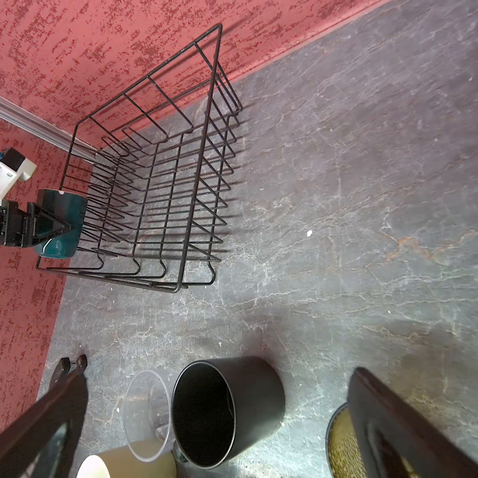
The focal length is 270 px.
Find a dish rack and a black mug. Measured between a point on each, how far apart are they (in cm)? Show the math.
Dish rack: at (153, 183), depth ≈ 57.3 cm
Black mug: at (235, 417), depth ≈ 22.9 cm
Difference across the image ≈ 28.8 cm
Depth difference = 57.3 - 22.9 = 34.4 cm
Distance = sqrt(difference across the image^2 + depth difference^2) = sqrt(28.8^2 + 34.4^2) = 44.9 cm
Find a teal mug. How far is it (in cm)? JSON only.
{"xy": [65, 204], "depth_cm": 48.6}
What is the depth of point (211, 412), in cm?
30.7
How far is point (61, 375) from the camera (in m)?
0.535
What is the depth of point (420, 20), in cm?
31.1
